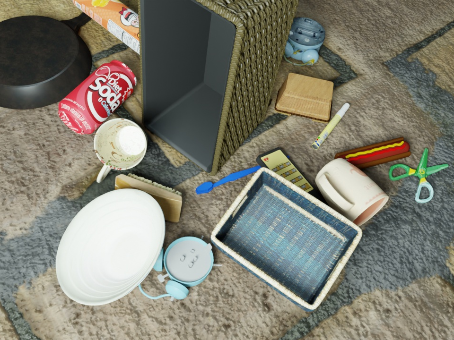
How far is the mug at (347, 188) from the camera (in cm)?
72.3
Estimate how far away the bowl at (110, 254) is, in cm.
64.0
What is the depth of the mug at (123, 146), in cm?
72.5
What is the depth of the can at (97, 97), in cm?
79.0
